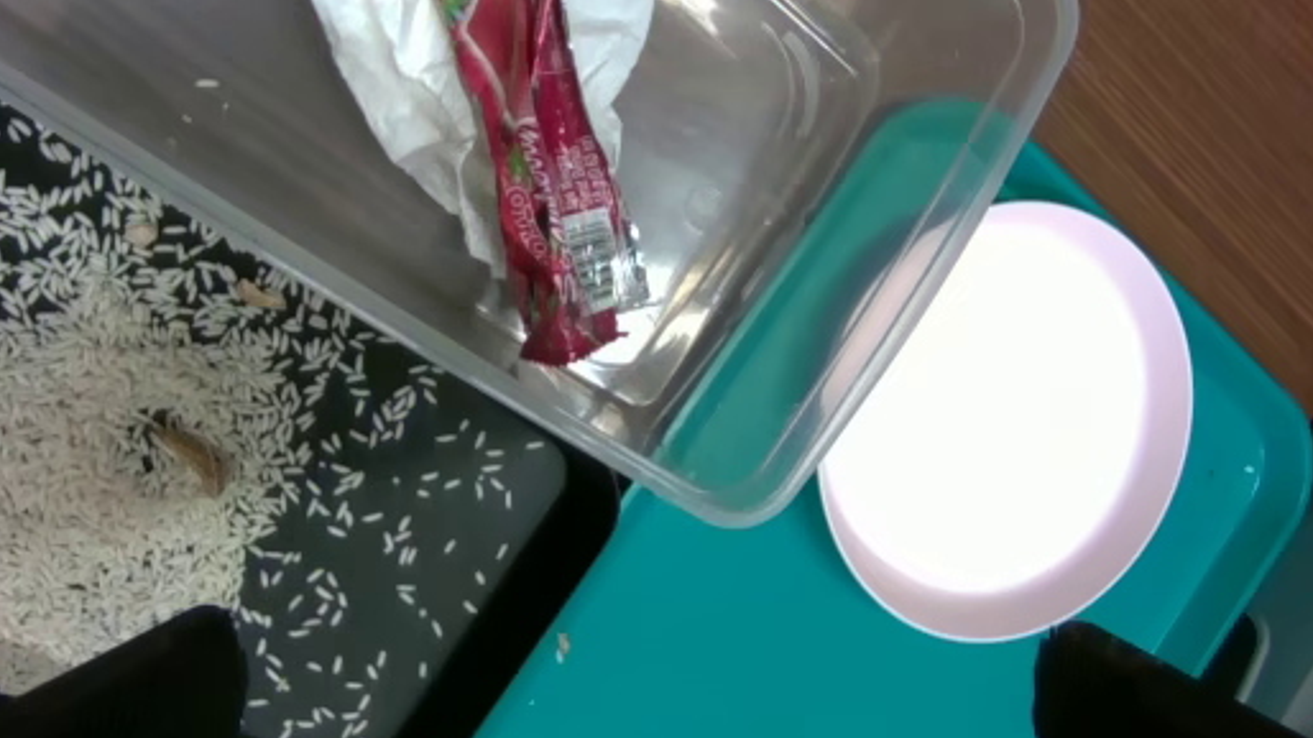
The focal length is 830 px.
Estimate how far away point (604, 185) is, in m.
0.269
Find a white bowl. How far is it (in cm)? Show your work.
Pixel: (1002, 463)
Opposite edges: (907, 619), (1146, 259)
Span in the image = sqrt((1146 - 907)^2 + (619 - 259)^2) = 432 px
Actual span: about 18.4 cm
Depth = focal length * actual span / span in the image = 830 * 18.4 / 432 = 35.4 cm
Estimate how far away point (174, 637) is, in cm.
8.3
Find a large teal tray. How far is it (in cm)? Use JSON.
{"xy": [747, 698], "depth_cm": 34.8}
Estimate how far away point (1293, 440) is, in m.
0.404
